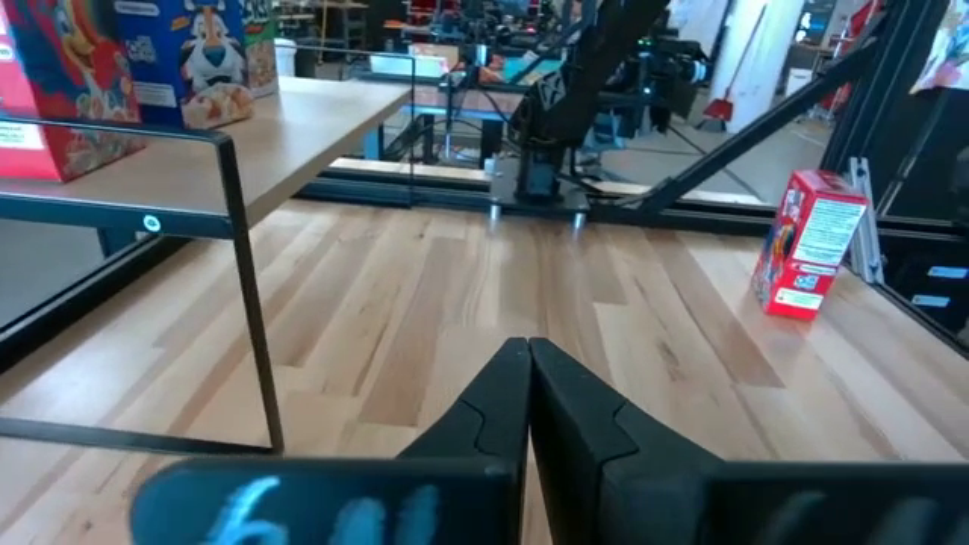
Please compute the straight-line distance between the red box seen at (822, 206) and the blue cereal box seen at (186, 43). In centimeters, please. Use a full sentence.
The segment joining the red box seen at (822, 206) and the blue cereal box seen at (186, 43) has a length of 48.3 cm.

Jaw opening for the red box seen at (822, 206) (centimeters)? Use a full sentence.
The breadth of the red box seen at (822, 206) is about 6.8 cm.

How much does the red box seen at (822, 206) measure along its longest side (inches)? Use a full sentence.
End to end, the red box seen at (822, 206) spans about 5.3 in.

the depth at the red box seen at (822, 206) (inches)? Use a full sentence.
Along the camera's viewing axis, the red box seen at (822, 206) is 16.0 in out.

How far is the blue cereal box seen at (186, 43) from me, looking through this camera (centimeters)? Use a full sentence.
Seen from the camera, the blue cereal box seen at (186, 43) lies at a depth of 29.4 cm.

